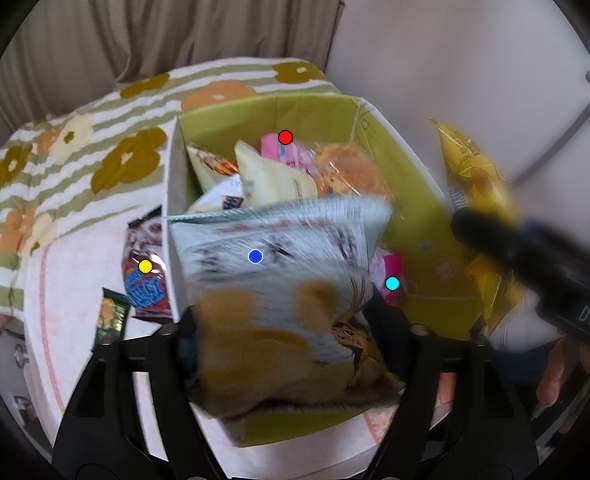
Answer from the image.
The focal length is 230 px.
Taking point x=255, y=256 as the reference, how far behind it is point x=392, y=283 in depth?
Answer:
11.2 cm
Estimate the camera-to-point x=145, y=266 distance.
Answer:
18.7 cm
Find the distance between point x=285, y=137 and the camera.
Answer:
28.5 cm
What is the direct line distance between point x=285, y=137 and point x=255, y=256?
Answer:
22.8 cm
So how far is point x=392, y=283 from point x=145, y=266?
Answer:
24.8 cm
